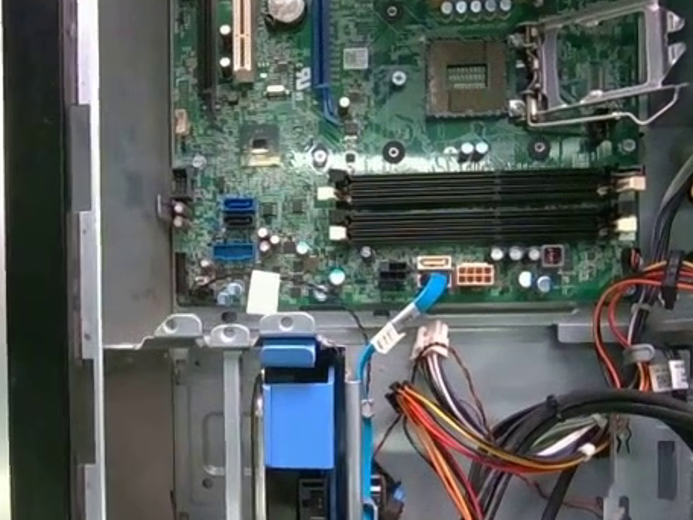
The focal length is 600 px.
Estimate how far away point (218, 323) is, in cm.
33.1
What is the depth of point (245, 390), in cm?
19.6
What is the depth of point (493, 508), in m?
0.27
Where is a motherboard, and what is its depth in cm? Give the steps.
Pixel: (365, 146)
Edge pixels: (174, 144), (640, 144)
Apparent size = 640 - 174 = 466 px
True size: about 24.4 cm
Depth = focal length * true size / apparent size = 600 * 24.4 / 466 = 31.4 cm
